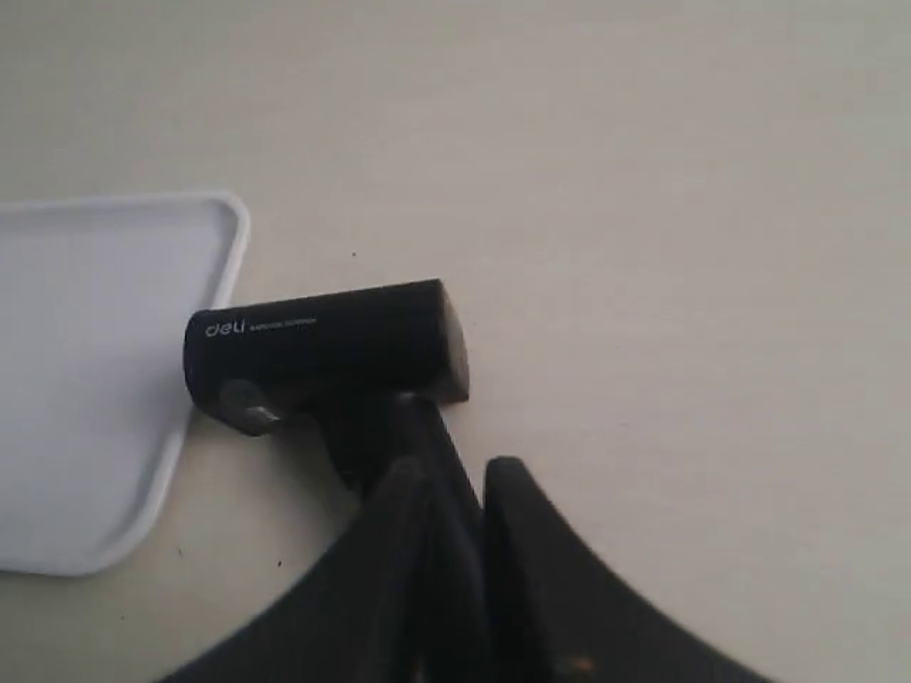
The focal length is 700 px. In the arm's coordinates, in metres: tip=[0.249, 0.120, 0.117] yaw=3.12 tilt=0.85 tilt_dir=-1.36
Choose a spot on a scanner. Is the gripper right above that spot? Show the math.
Scanner: at (328, 349)
Going straight down, the gripper lands at: (551, 592)
Gap right in the image ≈ -0.067 m
Gap up in the image ≈ 0.075 m
Image right, in the arm's axes = (cos(yaw), sin(yaw)) = (cos(3.12), sin(3.12)) = (-1.000, 0.022)
Image up, in the arm's axes = (-sin(yaw), cos(yaw)) = (-0.022, -1.000)
Move = gap right × image right + gap up × image up = -0.067 × (-1.000, 0.022) + 0.075 × (-0.022, -1.000) = (0.065, -0.076) m
Goal = tip + move = (0.249, 0.120) + (0.065, -0.076) = (0.314, 0.044) m
Distance to move = √(0.065² + (-0.076)²) = 0.100 m
Lined up (within 0.02 m)? 0.100 ≥ 0.02, so no
